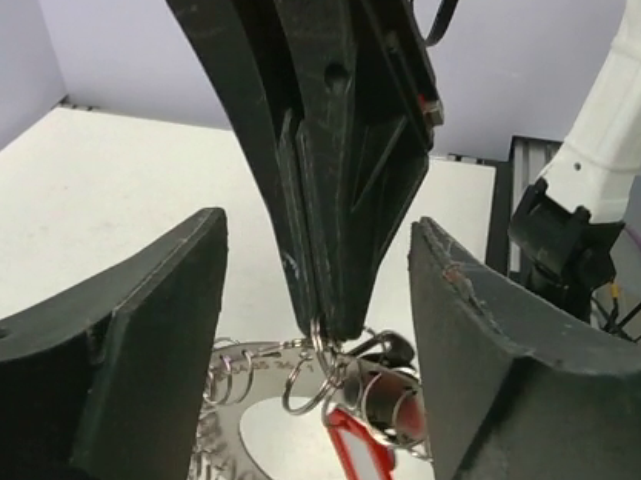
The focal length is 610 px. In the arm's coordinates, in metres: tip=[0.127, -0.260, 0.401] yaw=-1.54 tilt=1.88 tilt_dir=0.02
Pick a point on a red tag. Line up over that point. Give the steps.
Red tag: pixel (366, 460)
Where the gripper would land: (324, 375)
Offset right in the picture: about 0.013 m
Offset up in the picture: about -0.010 m
Picture right, in the arm's axes = (cos(yaw), sin(yaw)) = (cos(-1.54), sin(-1.54)) = (0.031, -1.000)
Picture up, in the arm's axes = (-sin(yaw), cos(yaw)) = (1.000, 0.031)
Move = offset right * picture right + offset up * picture up = 0.013 * (0.031, -1.000) + (-0.010) * (1.000, 0.031) = (-0.010, -0.013) m
Target = tip + move = (0.127, -0.260) + (-0.010, -0.013) = (0.117, -0.273) m
Distance to move = sqrt((-0.010)^2 + (-0.013)^2) = 0.016 m
Lined up already (within 0.02 m)? 0.016 < 0.02, so yes
